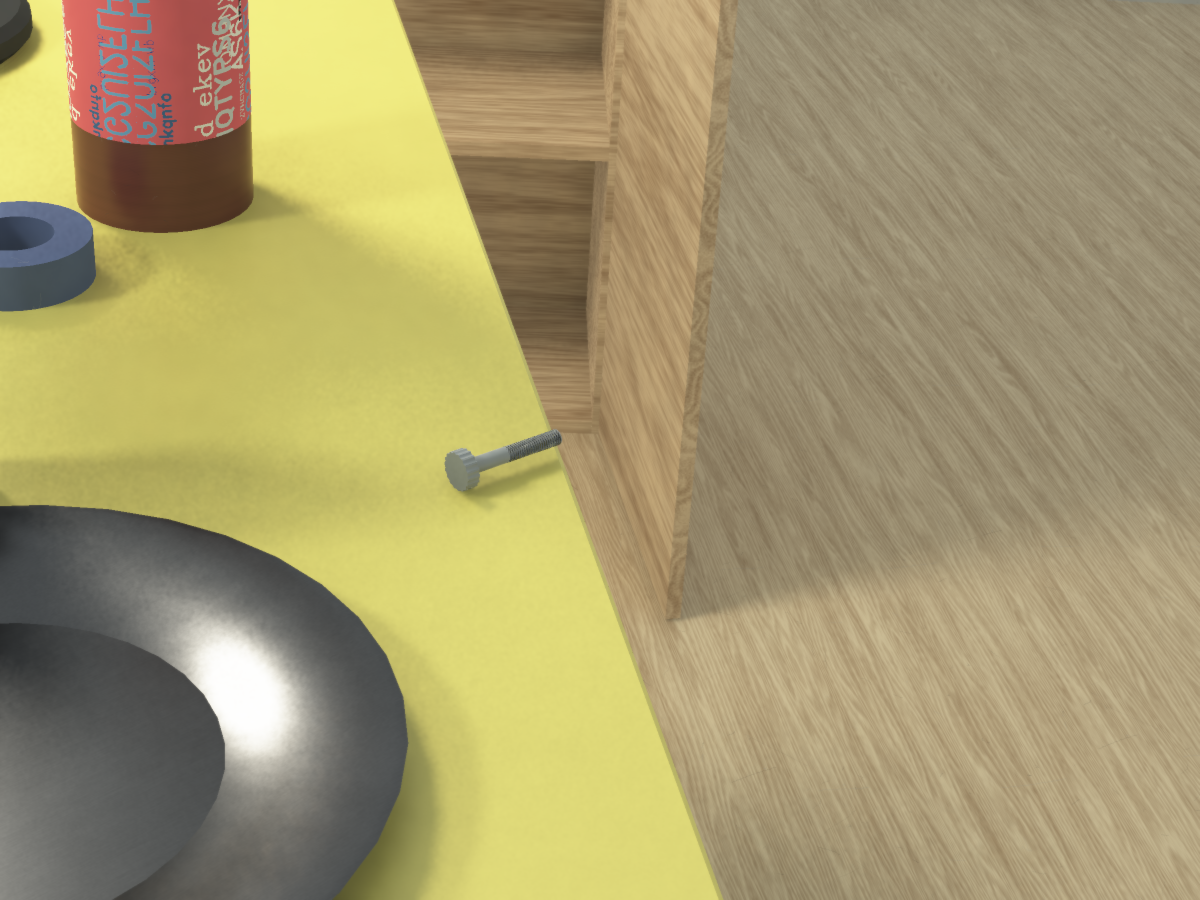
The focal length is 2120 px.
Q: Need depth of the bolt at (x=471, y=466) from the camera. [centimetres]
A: ~72.5 centimetres
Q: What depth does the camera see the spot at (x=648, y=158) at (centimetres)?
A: ~191.3 centimetres
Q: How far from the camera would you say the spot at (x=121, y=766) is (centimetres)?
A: ~59.1 centimetres
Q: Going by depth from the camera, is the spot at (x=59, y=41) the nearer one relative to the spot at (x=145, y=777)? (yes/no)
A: No
